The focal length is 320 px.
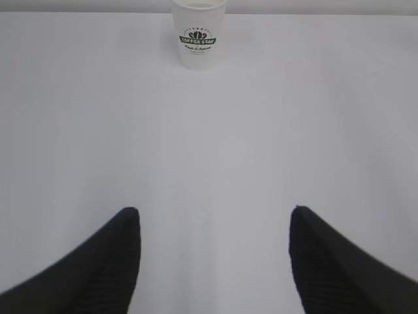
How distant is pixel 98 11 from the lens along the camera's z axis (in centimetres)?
64.3

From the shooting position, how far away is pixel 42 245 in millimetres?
340

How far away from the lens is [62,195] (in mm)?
377

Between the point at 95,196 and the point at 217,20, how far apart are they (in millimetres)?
288

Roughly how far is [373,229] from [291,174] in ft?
0.36

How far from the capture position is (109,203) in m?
0.37

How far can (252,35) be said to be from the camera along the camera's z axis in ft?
1.95

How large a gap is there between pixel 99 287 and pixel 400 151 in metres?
0.46

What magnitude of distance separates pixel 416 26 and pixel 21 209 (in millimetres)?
741

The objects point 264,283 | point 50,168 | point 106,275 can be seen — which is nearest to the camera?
point 106,275

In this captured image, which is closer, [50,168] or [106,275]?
[106,275]

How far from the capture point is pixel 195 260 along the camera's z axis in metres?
0.34

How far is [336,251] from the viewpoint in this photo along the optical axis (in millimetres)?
86

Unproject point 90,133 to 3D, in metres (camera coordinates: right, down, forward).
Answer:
(-0.160, -0.018, 0.436)

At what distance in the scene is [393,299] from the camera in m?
0.06

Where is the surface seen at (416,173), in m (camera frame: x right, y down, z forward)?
(0.267, 0.034, 0.418)

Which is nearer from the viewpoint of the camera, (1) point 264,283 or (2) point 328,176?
(1) point 264,283
